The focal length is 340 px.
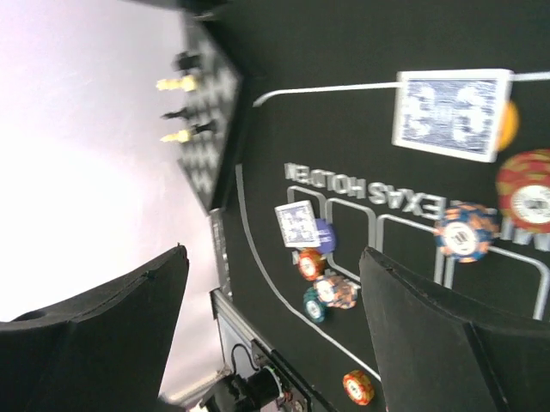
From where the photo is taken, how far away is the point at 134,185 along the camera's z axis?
71.5 cm

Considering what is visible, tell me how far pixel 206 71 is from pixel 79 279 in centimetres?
51.2

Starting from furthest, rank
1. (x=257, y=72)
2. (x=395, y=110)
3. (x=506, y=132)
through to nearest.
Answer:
(x=257, y=72) > (x=395, y=110) > (x=506, y=132)

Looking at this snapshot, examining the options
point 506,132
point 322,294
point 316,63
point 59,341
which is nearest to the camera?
point 59,341

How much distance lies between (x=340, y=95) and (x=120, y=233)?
1.888 feet

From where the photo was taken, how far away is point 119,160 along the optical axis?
0.68 m

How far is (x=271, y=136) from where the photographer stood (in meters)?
0.48

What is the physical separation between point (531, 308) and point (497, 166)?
0.363 feet

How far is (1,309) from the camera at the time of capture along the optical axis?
25.36 inches

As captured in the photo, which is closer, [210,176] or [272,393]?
[210,176]

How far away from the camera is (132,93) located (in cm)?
66.1

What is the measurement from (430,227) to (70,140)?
24.91 inches

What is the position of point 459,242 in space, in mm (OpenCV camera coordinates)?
(147, 26, 267)

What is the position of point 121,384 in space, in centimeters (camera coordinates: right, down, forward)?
(-3.9, 4.5, 8.6)

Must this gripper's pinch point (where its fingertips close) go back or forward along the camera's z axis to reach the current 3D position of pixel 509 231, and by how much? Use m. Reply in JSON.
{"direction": "forward", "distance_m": 0.099}

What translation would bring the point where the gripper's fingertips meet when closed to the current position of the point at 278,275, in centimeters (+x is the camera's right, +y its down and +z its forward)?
(0.7, 9.1, 42.1)

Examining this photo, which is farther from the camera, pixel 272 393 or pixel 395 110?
pixel 272 393

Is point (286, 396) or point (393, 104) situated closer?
point (393, 104)

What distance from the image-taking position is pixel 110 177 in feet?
2.24

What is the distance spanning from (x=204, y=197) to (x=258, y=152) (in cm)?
19.3

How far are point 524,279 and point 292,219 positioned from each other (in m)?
0.29

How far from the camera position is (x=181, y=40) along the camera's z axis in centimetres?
68.2

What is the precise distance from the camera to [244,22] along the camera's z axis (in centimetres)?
47.0

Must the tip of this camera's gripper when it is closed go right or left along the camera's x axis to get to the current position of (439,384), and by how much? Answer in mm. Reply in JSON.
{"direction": "right", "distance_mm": 39}

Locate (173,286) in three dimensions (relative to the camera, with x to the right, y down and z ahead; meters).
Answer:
(-0.038, 0.029, 0.127)

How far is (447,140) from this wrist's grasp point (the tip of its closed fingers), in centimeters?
19.8

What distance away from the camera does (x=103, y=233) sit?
0.71 meters
